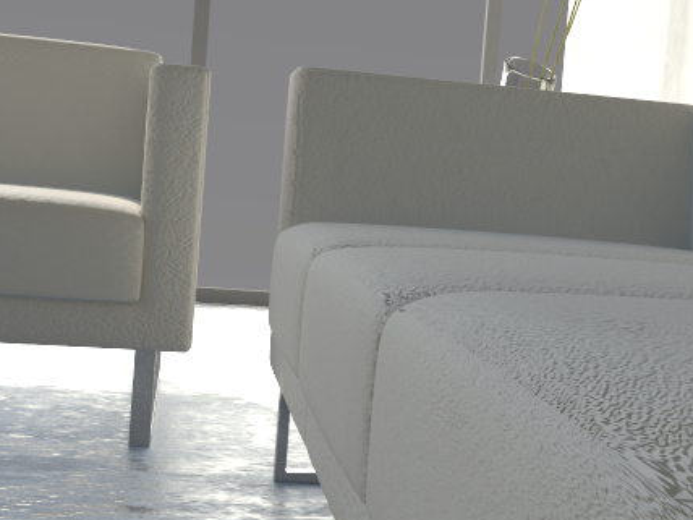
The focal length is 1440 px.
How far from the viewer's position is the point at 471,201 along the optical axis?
2064mm

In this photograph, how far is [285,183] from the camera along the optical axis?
2.06 metres

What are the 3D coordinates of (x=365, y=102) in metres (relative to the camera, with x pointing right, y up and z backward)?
(0.03, 0.22, -2.04)

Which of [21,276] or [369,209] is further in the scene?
[21,276]

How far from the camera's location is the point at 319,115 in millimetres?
2035

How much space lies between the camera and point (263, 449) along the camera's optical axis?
231 cm

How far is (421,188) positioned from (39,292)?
60 cm

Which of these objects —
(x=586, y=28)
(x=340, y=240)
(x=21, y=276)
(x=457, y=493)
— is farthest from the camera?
(x=586, y=28)

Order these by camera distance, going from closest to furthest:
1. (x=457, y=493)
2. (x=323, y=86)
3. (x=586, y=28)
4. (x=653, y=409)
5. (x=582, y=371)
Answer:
1. (x=653, y=409)
2. (x=582, y=371)
3. (x=457, y=493)
4. (x=323, y=86)
5. (x=586, y=28)

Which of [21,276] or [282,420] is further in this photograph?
[21,276]

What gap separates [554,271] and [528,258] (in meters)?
0.15

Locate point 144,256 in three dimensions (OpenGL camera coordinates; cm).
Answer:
(-30, 0, -225)

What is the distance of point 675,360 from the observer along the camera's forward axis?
0.51 metres

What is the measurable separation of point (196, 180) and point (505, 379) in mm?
1719

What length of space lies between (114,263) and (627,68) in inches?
58.7

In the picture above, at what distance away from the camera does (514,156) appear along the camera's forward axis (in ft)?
6.78

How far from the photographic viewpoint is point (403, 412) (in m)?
0.74

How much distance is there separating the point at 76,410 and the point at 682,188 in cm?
113

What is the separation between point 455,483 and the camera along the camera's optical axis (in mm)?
589

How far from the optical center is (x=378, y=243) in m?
1.52

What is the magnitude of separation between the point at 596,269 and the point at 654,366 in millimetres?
632

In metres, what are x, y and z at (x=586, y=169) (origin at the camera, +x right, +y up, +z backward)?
(0.35, 0.13, -2.08)

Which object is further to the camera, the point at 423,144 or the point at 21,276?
the point at 21,276
